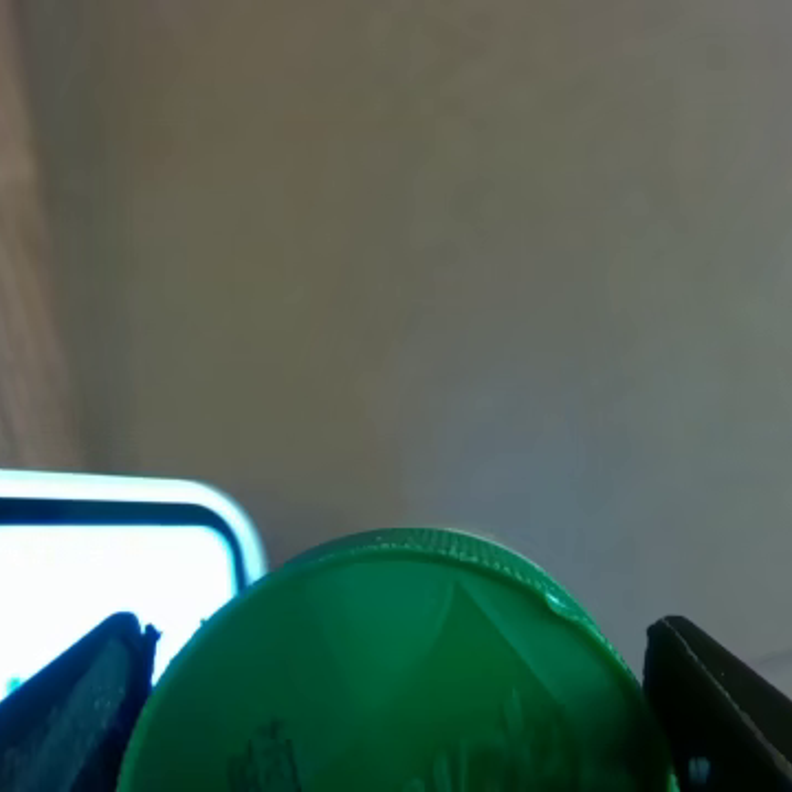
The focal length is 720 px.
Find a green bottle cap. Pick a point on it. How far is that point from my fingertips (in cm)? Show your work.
Where the fingertips would meet: at (417, 654), depth: about 9.5 cm
Green bottle cap: at (408, 669), depth: about 7.7 cm
Forward = object depth - fingertip depth = 7.7 - 9.5 = -1.8 cm
Right of the fingertips: about -0.1 cm
Down from the fingertips: about -0.5 cm
Total distance = sqrt(forward^2 + right^2 + down^2) = sqrt((-1.8)^2 + (-0.1)^2 + (-0.5)^2) = 1.9 cm
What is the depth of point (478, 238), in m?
0.24
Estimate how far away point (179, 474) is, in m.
0.27
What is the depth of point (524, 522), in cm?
22.5
